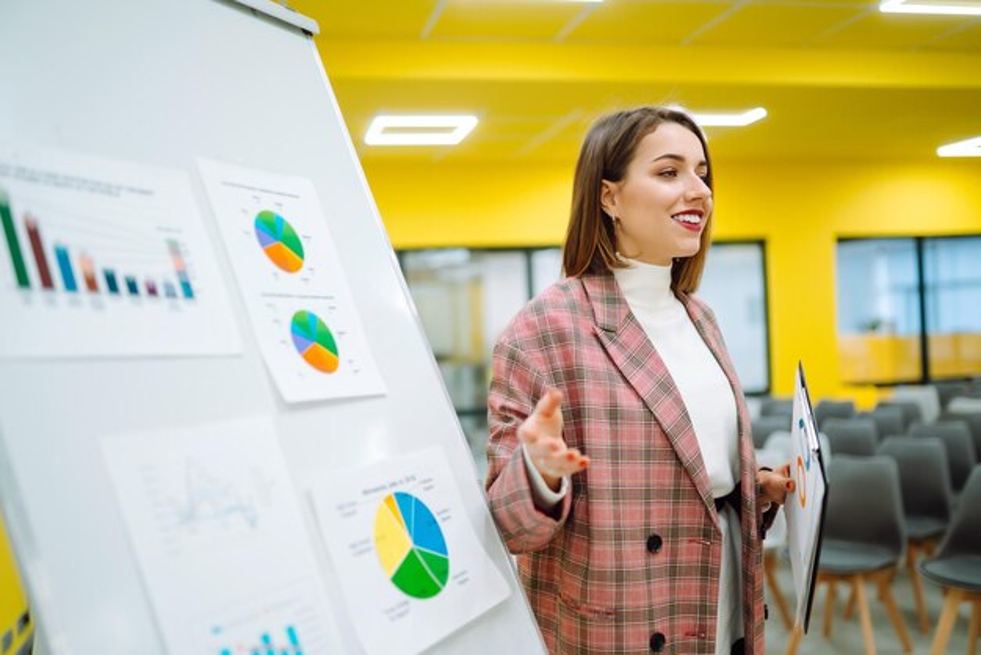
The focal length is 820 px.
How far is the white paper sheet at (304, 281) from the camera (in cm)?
98.9
